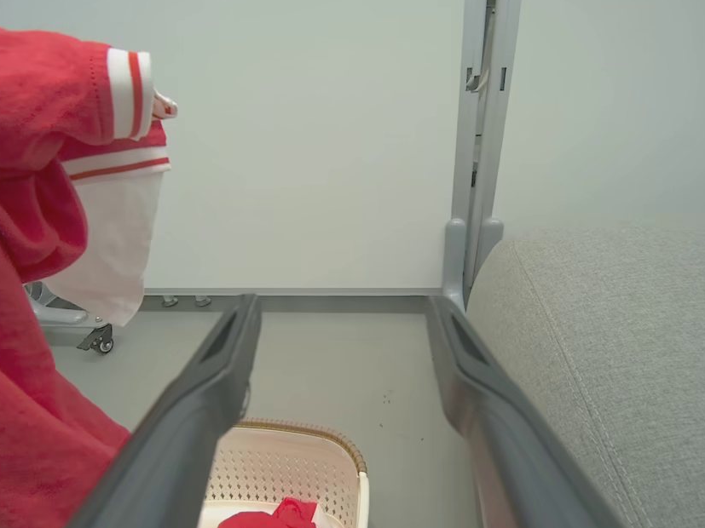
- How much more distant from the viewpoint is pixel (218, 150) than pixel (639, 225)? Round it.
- 31 centimeters
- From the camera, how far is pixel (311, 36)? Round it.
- 69 centimeters
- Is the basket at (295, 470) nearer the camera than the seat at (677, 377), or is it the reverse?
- The seat
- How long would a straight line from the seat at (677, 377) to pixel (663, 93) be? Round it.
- 60 centimeters
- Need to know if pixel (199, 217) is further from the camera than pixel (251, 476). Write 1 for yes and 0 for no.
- 1
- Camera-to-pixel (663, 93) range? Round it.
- 69 centimeters
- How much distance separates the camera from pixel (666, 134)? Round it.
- 72 centimeters
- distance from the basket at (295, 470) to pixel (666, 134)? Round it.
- 79 centimeters
